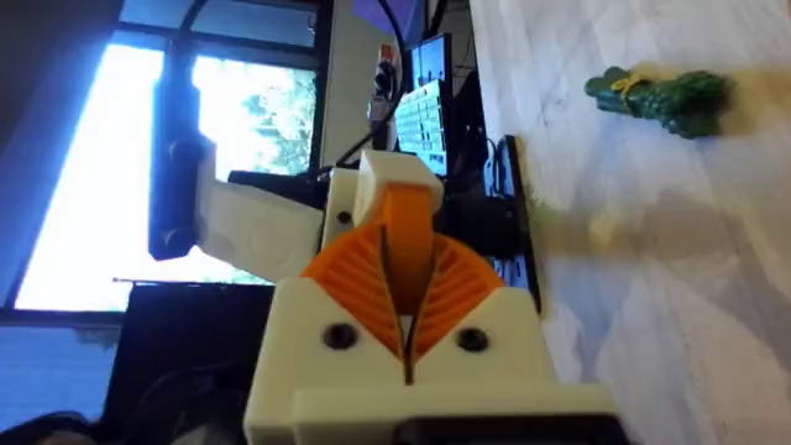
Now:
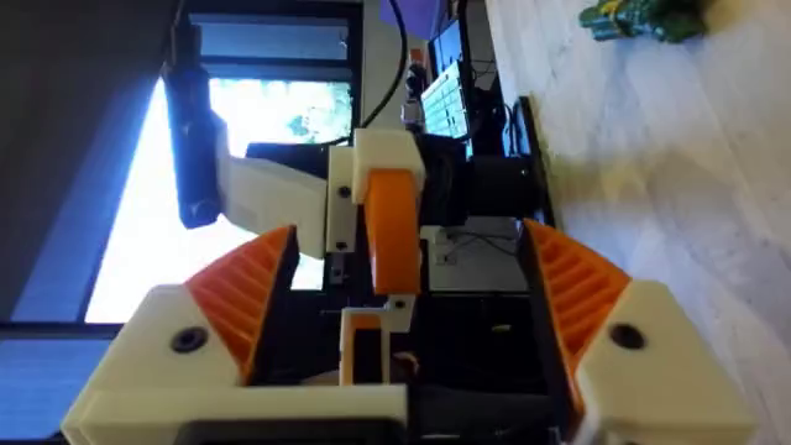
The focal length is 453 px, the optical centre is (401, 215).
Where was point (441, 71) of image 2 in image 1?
[418, 82]
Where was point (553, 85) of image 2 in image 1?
[542, 131]
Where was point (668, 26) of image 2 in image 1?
[683, 121]
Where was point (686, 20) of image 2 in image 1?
[701, 118]
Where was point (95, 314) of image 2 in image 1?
[26, 301]
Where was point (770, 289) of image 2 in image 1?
[766, 398]
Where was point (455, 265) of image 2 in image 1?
hidden
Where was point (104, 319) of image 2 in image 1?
[36, 306]
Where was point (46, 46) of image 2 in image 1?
out of view
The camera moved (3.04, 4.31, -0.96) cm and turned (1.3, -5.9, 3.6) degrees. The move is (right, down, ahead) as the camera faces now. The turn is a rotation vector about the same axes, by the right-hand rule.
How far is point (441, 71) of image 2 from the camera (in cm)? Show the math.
Match in image 1: (418, 82)
Lens distortion: small
Corrected for the turn = (418, 82) rotated by (-1.3, 5.9, -3.6) degrees = (457, 90)
Disparity in y = 90 − 71 = 19 px
Pixels from centre = 90 − 215 = -125 px
Depth = (focal length × move down − pixels from centre × move ahead) / disparity = (453 × 4.31 − (-125) × (-0.96)) / 19 = (1952.43 − 120) / 19 = 1832.43 / 19 = 96.4 cm
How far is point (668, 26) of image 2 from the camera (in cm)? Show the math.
Match in image 1: (683, 121)
Lens distortion: small
Corrected for the turn = (683, 121) rotated by (-1.3, 5.9, -3.6) degrees = (744, 105)
Disparity in y = 105 − 26 = 79 px
Pixels from centre = 105 − 215 = -110 px
Depth = (focal length × move down − pixels from centre × move ahead) / disparity = (453 × 4.31 − (-110) × (-0.96)) / 79 = (1952.43 − 105.6) / 79 = 1846.83 / 79 = 23.4 cm
